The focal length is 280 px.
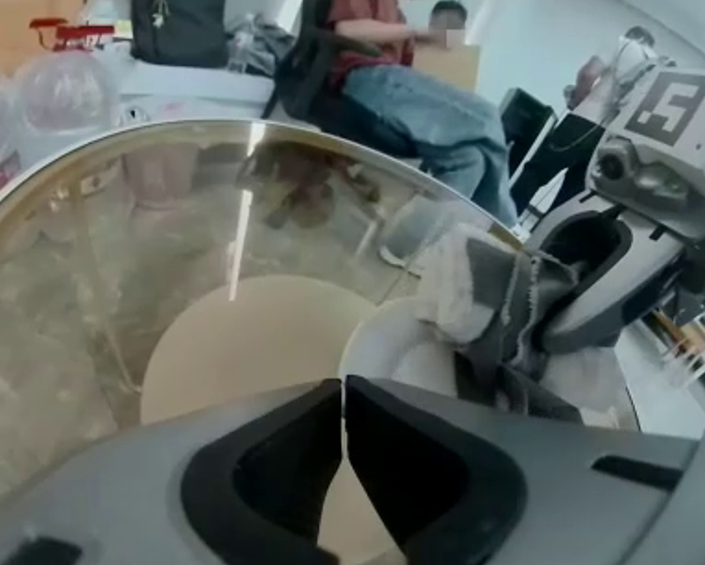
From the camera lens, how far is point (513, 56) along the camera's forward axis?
6.277ft

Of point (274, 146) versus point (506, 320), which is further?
point (274, 146)

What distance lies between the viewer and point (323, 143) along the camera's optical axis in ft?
1.243

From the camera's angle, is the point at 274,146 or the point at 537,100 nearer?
the point at 274,146

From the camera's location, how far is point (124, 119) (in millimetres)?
458

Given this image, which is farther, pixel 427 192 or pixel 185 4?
pixel 185 4

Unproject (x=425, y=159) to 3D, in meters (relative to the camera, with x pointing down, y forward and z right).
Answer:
(-0.380, 0.811, 0.234)

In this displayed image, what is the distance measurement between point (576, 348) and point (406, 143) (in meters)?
0.764

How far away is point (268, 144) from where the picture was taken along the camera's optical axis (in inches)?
13.36

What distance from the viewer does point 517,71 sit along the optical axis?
200.6 cm

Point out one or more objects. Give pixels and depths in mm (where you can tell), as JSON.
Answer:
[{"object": "plate", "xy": [381, 362]}, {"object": "cloth", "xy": [482, 296], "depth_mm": 123}]

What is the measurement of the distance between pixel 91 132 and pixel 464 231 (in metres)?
0.682

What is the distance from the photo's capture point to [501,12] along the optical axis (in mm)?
1597

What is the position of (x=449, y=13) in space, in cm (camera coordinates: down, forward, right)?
(-136.3, 102.1, 53.5)

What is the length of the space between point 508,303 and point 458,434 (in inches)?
3.14

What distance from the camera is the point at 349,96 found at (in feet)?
2.246

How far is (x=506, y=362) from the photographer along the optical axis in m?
0.135

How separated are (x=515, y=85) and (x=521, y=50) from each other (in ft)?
1.141
